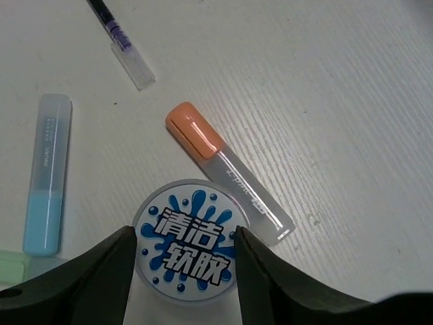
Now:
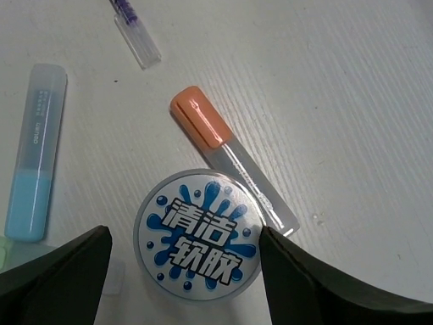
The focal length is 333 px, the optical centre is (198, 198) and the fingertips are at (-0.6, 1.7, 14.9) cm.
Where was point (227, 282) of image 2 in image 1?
[217, 282]
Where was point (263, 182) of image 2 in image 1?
[257, 187]
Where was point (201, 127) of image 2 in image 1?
[195, 140]
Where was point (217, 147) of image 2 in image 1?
[210, 157]
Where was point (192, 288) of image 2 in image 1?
[185, 289]
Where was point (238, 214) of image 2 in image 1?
[224, 218]
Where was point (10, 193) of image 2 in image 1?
[26, 212]
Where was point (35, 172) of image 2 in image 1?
[46, 192]
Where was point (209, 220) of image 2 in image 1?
[198, 226]
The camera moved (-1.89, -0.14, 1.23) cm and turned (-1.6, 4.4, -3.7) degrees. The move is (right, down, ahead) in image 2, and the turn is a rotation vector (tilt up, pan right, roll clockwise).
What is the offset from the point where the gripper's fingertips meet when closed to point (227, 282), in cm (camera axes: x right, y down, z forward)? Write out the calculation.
Match in image 1: (217, 282)
Lens distortion: small
With the camera's turn undone = (217, 282) rotated by (1.6, -4.4, 3.7) degrees = (186, 272)
Shift in x = 186 - 227 = -41 px
Pixels from centre = 186 - 198 = -12 px
Depth = (focal length × move right - pixels from centre × move ahead) / shift = (333 × (-1.89) - (-12) × 1.23) / (-41) = (-629.37 - (-14.76)) / (-41) = -614.61 / (-41) = 15.0 cm
Right of the camera = (x - centre x) × depth / focal length = (227 - 198) × 15.0 / 333 = 1.3 cm
Down from the camera = (y - centre y) × depth / focal length = (282 - 198) × 15.0 / 333 = 3.8 cm
Offset = (right, down, depth) - fingertips = (1.3, 3.8, 15.0) - (-0.6, 1.7, 14.9) = (1.9, 2.1, 0.1) cm
Is that point where the fingertips would close? maybe
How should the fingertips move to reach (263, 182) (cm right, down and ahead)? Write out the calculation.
Match in image 1: (257, 187)
Lens distortion: small
With the camera's turn undone = (257, 187) rotated by (1.6, -4.4, 3.7) degrees = (232, 181)
Shift in x = 232 - 263 = -31 px
Pixels from centre = 232 - 198 = 34 px
Depth = (focal length × move right - pixels from centre × move ahead) / shift = (333 × (-1.89) - 34 × 1.23) / (-31) = (-629.37 - 41.82) / (-31) = -671.19 / (-31) = 21.7 cm
Right of the camera = (x - centre x) × depth / focal length = (263 - 198) × 21.7 / 333 = 4.2 cm
Down from the camera = (y - centre y) × depth / focal length = (182 - 198) × 21.7 / 333 = -1.0 cm
Offset = (right, down, depth) - fingertips = (4.2, -1.0, 21.7) - (-0.6, 1.7, 14.9) = (4.8, -2.7, 6.8) cm
Is that point where the fingertips would close? no
